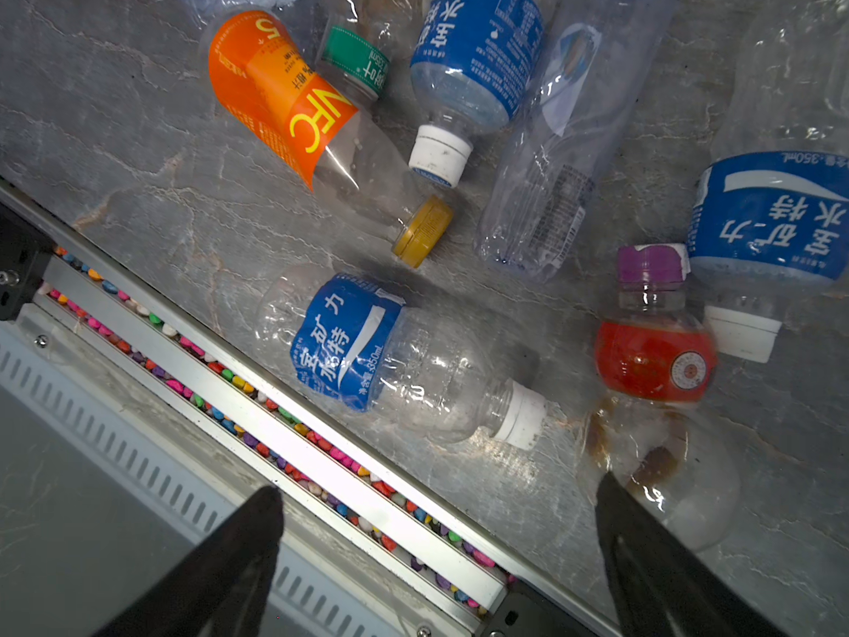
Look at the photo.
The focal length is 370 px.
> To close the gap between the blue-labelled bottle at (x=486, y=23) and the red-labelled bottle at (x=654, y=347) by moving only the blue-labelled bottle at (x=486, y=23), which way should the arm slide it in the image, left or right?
right
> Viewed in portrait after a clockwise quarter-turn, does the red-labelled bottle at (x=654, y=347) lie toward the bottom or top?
bottom
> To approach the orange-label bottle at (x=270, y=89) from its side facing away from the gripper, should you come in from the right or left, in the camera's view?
left
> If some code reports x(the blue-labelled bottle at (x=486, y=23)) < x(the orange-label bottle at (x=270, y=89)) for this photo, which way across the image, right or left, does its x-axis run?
left
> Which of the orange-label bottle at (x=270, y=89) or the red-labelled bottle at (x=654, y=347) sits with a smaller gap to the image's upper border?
the orange-label bottle
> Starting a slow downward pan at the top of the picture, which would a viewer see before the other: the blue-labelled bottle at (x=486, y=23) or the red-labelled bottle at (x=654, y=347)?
the blue-labelled bottle
